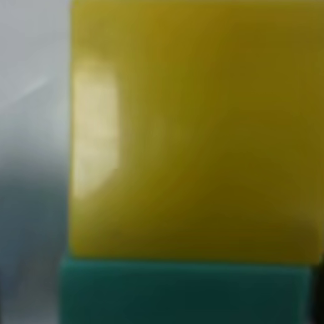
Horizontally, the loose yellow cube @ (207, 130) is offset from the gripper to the right.
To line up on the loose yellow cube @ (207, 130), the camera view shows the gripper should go up.
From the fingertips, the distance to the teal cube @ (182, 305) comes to 0.9 inches.
